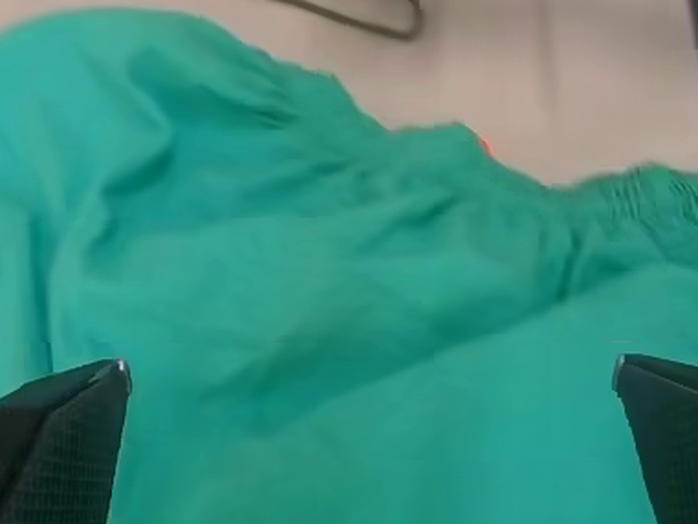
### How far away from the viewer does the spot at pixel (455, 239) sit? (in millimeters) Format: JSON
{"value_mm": 253}

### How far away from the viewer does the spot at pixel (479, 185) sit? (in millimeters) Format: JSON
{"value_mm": 272}

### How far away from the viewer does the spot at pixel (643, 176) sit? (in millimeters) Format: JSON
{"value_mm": 271}

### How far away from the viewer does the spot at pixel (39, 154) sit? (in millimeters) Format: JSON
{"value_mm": 293}

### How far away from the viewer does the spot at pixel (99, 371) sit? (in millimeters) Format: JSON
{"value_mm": 94}

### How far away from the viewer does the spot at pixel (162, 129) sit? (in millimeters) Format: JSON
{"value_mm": 299}

